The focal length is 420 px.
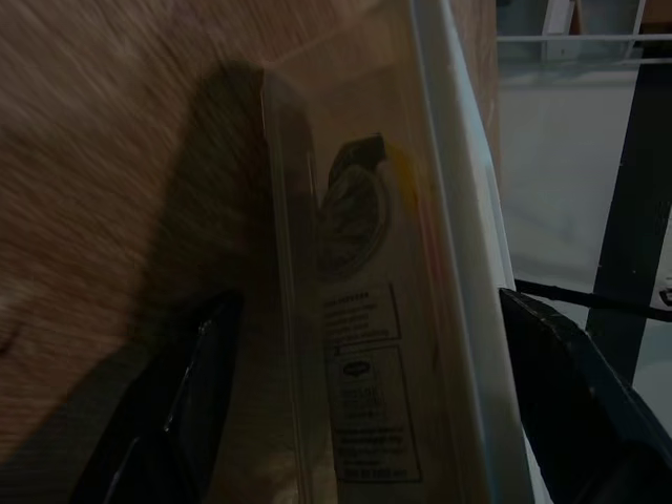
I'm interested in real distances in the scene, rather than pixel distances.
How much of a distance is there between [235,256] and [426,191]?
0.052m

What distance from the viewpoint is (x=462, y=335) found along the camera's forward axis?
81mm

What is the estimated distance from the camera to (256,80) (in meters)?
0.108

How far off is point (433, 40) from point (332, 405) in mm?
86

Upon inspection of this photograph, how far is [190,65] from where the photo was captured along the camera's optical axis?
0.101 m

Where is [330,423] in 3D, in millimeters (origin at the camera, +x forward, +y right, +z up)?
(100, -2, -41)

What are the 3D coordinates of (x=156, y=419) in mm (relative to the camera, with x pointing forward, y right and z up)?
(65, -28, -26)

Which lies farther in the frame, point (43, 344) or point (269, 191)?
point (269, 191)

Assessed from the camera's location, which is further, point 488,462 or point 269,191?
point 269,191

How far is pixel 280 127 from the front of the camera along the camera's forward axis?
0.108 metres

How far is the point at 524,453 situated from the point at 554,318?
0.091 ft

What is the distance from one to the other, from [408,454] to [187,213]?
0.227 feet

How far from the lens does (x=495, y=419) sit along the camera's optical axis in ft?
0.253

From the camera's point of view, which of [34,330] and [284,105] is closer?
[34,330]

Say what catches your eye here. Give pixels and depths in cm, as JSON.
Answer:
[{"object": "container", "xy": [368, 316], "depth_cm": 9.5}]

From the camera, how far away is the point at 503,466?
7.6 cm

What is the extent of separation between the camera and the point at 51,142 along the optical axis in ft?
0.236

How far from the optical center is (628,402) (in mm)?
68
